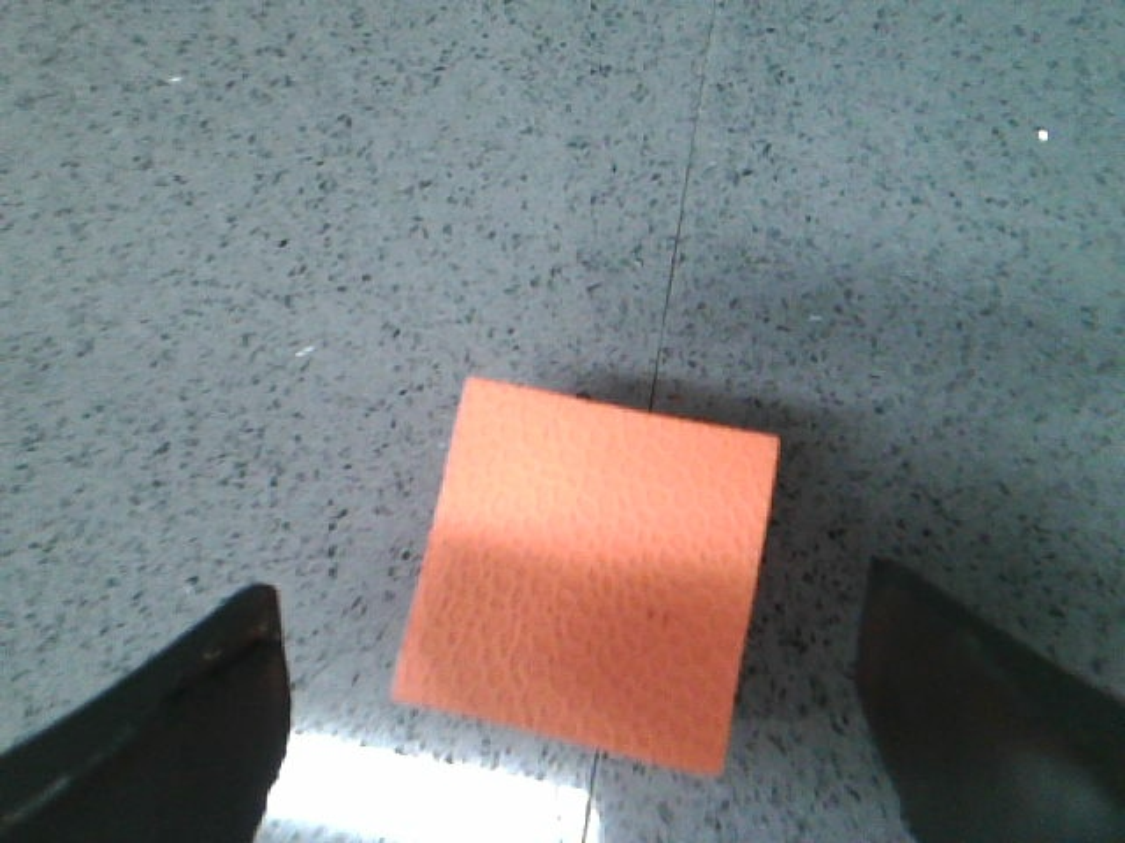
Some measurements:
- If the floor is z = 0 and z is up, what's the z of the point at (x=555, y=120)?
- It's 0 mm up.
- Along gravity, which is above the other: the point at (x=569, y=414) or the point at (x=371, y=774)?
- The point at (x=569, y=414) is higher.
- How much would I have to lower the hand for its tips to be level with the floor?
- The tips are 101 mm up.
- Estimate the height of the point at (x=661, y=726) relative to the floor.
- Its height is 62 mm.
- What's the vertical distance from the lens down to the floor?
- It's 222 mm up.
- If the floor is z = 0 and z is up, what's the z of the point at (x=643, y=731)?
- It's 62 mm up.
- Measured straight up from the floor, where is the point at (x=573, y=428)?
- It's 61 mm up.
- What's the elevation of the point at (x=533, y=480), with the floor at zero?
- It's 61 mm up.
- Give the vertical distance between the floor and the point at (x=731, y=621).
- Its height is 62 mm.
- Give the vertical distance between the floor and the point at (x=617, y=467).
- It's 61 mm up.
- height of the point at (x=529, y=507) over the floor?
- It's 61 mm up.
